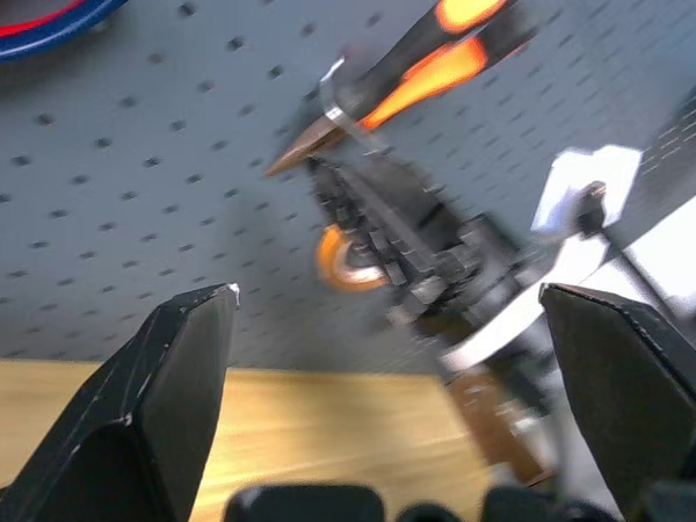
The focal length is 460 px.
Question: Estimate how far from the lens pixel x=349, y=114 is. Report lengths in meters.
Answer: 0.223

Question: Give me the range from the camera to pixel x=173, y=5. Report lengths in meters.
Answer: 0.178

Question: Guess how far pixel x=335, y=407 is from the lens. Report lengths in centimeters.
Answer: 47.5

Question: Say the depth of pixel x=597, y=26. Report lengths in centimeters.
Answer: 30.2

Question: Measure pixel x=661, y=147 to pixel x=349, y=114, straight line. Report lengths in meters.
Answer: 0.399

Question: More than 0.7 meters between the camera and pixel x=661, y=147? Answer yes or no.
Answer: No

